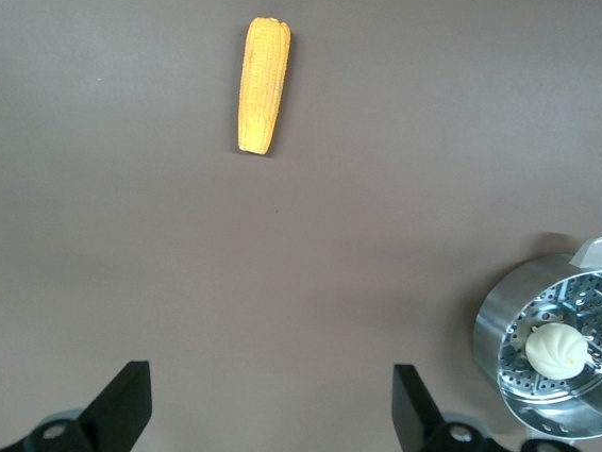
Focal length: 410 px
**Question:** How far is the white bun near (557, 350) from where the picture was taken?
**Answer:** 55.4 centimetres

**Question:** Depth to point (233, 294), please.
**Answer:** 57.6 centimetres

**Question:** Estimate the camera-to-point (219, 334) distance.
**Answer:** 58.9 centimetres

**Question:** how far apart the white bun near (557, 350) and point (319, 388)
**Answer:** 33.5 centimetres

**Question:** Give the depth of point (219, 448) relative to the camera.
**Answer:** 63.1 centimetres

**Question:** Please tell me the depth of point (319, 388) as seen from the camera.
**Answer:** 61.2 centimetres

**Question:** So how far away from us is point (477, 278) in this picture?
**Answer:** 57.9 centimetres

